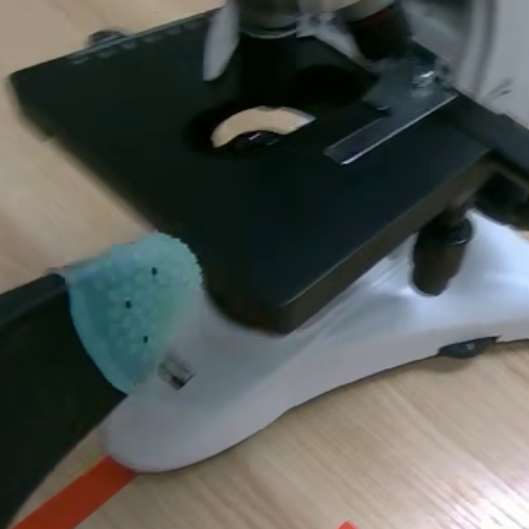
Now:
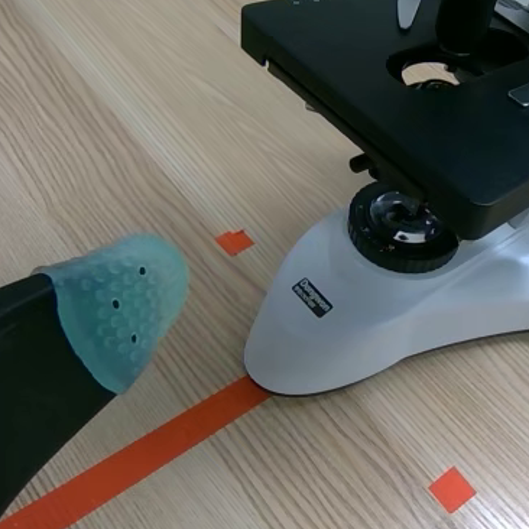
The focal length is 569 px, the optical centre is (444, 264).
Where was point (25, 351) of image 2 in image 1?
on the gripper
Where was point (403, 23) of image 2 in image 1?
[211, 74]
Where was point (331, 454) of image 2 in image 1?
[212, 527]
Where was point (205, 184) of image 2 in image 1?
[63, 232]
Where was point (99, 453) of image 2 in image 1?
out of view
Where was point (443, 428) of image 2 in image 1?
[334, 479]
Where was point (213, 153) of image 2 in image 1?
[71, 196]
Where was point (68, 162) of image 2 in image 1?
out of view
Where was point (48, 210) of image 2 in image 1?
out of view
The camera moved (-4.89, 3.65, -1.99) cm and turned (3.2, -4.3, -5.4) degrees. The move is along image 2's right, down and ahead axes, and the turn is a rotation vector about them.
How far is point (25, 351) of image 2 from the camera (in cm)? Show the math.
Match in image 1: it moves with the camera, so can't triangulate
Estimated depth ~ 8.0 cm
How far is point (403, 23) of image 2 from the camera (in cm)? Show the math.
Match in image 1: (211, 74)
Lens distortion: small
Corrected for the turn = (211, 74) rotated by (-3.2, 4.3, 5.4) degrees = (279, 95)
Disparity in x = 279 - 403 = -124 px
Pixels from centre = 279 - 444 = -165 px
Depth = (focal length * move right - pixels from centre * move ahead) / disparity = (569 * (-4.89) - (-165) * (-1.99)) / (-124) = (-2782.41 - 328.35) / (-124) = -3110.76 / (-124) = 25.1 cm
